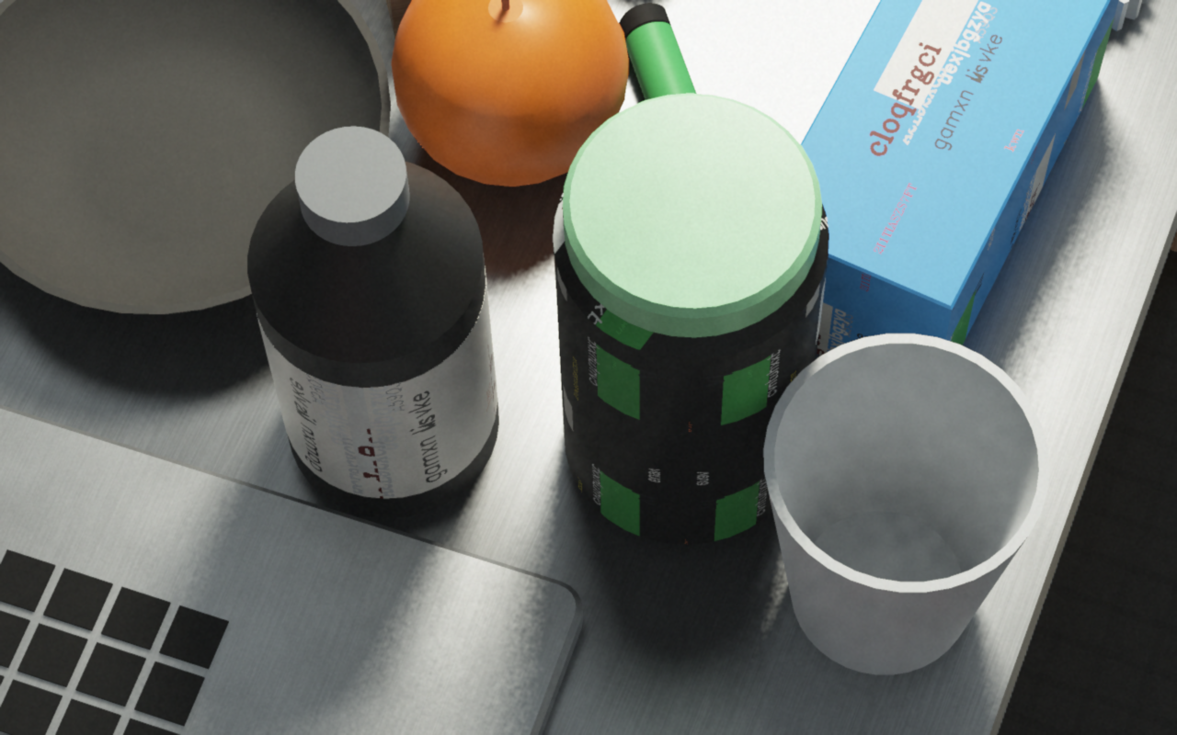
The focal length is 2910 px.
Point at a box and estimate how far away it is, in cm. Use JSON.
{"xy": [942, 153], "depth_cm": 88.5}
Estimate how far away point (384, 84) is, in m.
0.94
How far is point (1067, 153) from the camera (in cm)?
96.0
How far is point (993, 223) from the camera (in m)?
0.87
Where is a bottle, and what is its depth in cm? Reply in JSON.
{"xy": [376, 326], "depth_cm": 80.4}
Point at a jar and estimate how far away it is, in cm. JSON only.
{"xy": [684, 310], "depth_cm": 76.5}
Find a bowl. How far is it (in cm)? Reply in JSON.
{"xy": [165, 137], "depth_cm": 96.3}
